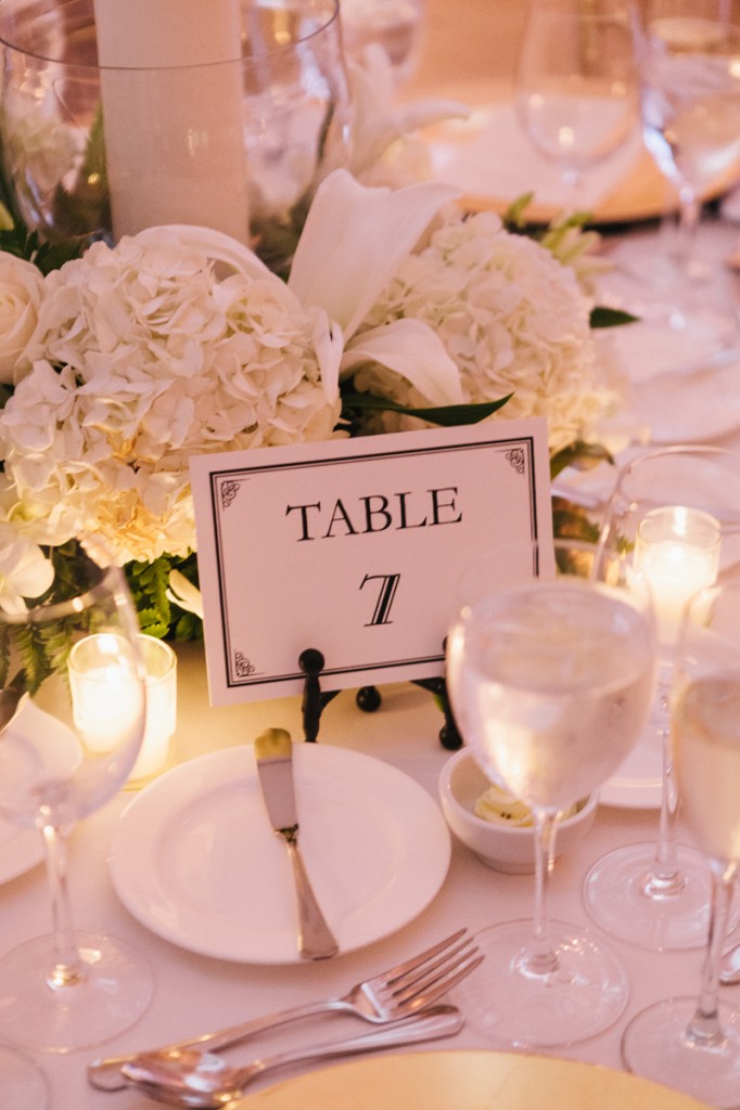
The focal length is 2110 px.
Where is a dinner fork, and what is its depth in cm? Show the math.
Position in the image: (358, 1002)
Endpoints: (88, 1078), (481, 958)
Span in the image = √((481 - 88)² + (1078 - 958)²) = 411 px
Real span ≈ 17.8 cm
Depth = focal length × real span / span in the image = 2110 × 17.8 / 411 = 91.4 cm
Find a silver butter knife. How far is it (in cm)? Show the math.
Position in the image: (288, 830)
Endpoints: (266, 731), (319, 959)
Span in the image = √((319 - 266)² + (959 - 731)²) = 234 px
Real span ≈ 11.3 cm
Depth = focal length × real span / span in the image = 2110 × 11.3 / 234 = 101.9 cm
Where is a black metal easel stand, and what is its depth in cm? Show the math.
Position in the image: (365, 699)
Endpoints: (304, 687), (454, 718)
Span in the image = √((454 - 304)² + (718 - 687)²) = 153 px
Real span ≈ 7.8 cm
Depth = focal length × real span / span in the image = 2110 × 7.8 / 153 = 107.6 cm
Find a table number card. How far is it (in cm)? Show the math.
Position in the image: (358, 550)
Endpoints: (204, 622), (548, 463)
Span in the image = √((548 - 204)² + (622 - 463)²) = 379 px
Real span ≈ 19.2 cm
Depth = focal length × real span / span in the image = 2110 × 19.2 / 379 = 106.9 cm
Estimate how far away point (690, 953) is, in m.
0.954
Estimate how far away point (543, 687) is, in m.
0.841
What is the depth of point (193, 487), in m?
1.033
